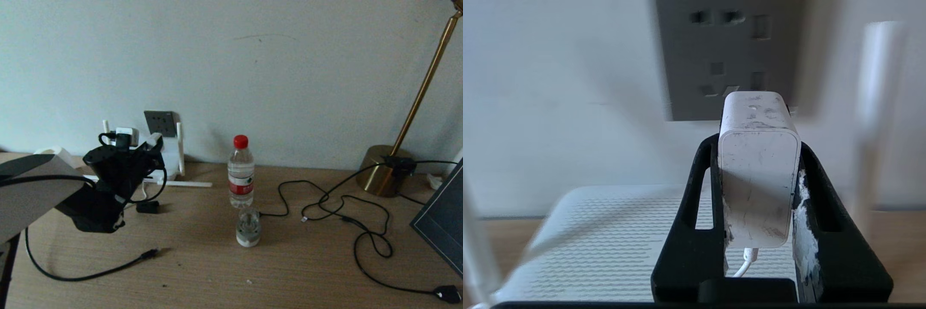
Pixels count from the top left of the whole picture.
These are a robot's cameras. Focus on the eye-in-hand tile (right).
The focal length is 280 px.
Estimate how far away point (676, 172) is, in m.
0.233
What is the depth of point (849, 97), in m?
0.196
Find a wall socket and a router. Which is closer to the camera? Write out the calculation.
Wall socket: pixel (729, 56), depth ≈ 16.7 cm
Router: pixel (597, 239), depth ≈ 21.8 cm
Comparison: 16.7 < 21.8
Answer: wall socket
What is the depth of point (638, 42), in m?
0.168
